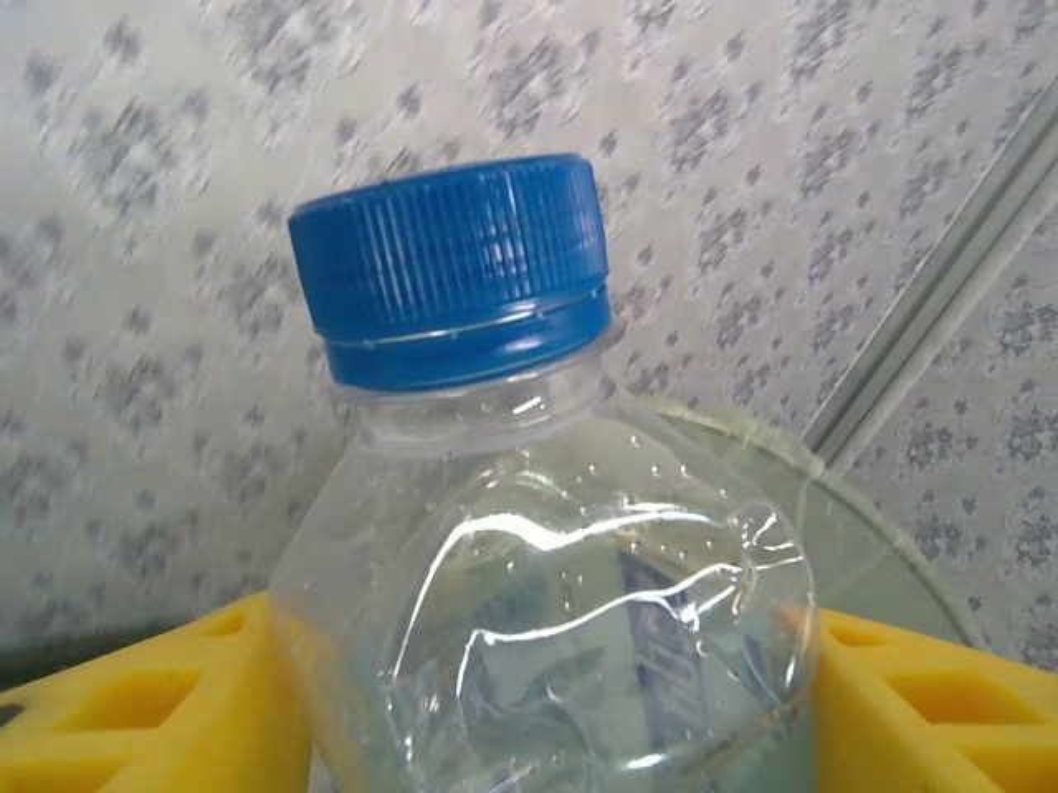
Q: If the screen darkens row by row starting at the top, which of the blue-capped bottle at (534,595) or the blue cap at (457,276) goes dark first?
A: The blue cap.
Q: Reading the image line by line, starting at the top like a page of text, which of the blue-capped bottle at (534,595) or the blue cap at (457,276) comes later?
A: The blue-capped bottle.
